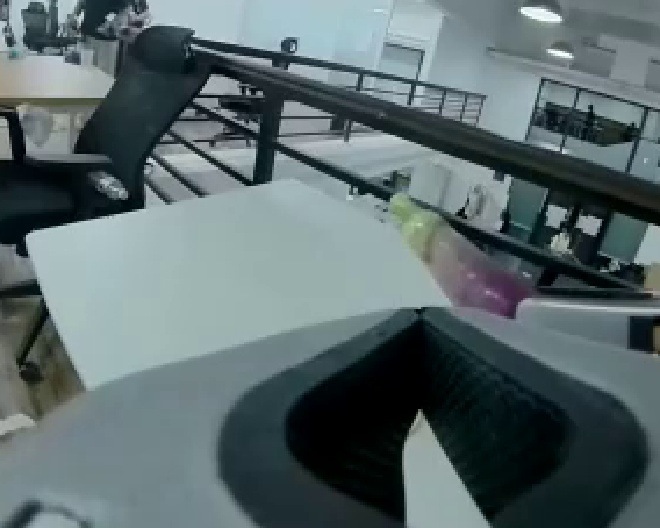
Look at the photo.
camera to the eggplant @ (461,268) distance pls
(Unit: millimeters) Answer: About 212 mm.
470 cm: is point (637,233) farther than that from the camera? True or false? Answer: True.
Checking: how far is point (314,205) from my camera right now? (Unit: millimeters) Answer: About 774 mm.
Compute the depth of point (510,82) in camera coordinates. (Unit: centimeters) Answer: About 574 cm.
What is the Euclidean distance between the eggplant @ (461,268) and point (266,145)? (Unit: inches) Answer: About 39 in.
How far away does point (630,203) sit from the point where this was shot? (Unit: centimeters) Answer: About 50 cm.
